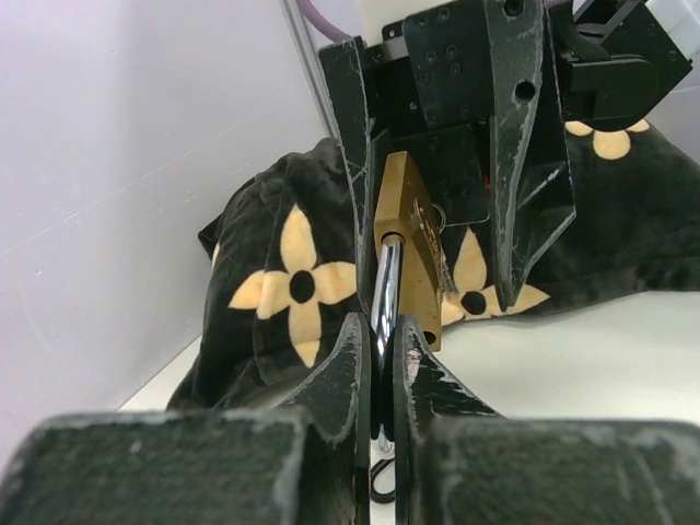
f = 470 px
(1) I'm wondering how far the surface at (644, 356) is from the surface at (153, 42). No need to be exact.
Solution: 30 inches
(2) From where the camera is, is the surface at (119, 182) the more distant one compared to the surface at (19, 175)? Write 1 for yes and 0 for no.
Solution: 1
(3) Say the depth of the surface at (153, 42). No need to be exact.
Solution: 28 inches
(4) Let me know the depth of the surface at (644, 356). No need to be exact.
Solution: 17 inches
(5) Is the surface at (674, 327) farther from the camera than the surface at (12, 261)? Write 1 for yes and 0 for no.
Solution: 0
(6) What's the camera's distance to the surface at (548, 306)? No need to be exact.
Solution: 20 inches
